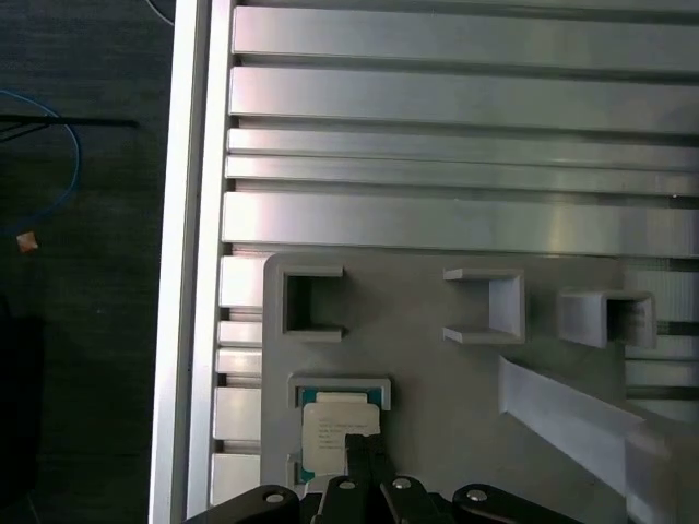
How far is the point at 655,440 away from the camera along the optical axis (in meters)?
0.12

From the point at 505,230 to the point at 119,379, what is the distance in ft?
3.65

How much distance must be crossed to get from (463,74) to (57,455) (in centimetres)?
129.8

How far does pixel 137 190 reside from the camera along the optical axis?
1113 mm

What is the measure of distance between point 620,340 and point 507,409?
7.5cm

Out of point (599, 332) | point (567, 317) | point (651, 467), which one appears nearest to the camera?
point (651, 467)

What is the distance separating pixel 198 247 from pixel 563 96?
0.812 ft

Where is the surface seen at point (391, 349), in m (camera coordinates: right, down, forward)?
(0.024, 0.049, 0.256)

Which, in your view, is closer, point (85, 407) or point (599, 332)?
point (599, 332)

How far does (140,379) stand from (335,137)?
1040mm

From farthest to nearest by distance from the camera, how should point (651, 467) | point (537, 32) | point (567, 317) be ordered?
point (537, 32)
point (567, 317)
point (651, 467)

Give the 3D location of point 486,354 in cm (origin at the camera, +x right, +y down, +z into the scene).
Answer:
(8.1, 5.2, 25.7)

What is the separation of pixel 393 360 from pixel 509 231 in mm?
106

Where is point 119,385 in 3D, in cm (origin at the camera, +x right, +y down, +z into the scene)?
(-58.6, 30.1, 108.8)

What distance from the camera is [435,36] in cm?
27.0

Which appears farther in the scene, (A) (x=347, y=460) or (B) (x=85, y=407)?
(B) (x=85, y=407)

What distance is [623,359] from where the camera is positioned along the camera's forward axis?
10.18 inches

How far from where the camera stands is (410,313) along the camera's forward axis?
0.26 m

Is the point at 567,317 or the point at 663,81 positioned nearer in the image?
the point at 567,317

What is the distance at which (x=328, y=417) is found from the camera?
0.784 feet

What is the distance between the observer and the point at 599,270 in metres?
0.26

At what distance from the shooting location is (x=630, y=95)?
26.9 centimetres

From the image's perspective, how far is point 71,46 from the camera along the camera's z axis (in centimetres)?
113.1
